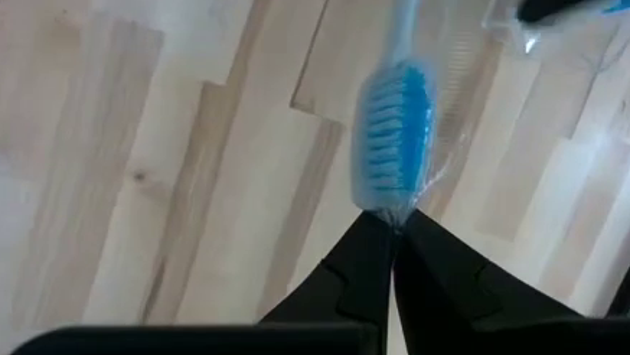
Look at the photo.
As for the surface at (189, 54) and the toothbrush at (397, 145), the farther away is the surface at (189, 54).
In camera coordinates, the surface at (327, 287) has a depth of sixty-eight millimetres.
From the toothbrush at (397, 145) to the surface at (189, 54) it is two hundred thirty-six millimetres.
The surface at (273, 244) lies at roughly three hundred forty-nine millimetres from the camera.
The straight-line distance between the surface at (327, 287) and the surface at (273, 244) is two hundred eighty-four millimetres.
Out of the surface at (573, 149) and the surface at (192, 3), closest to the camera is the surface at (192, 3).
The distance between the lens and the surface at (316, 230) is three hundred fifty-two millimetres.
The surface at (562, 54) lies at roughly three hundred forty-seven millimetres from the camera.
